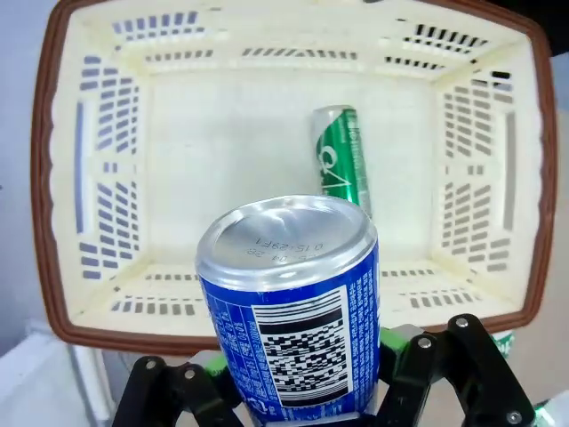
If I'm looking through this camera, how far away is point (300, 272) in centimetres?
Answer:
8.0 cm
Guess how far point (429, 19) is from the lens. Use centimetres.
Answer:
20.5 cm
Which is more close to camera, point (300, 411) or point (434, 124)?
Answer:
point (300, 411)
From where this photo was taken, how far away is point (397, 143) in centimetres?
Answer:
37.9 cm
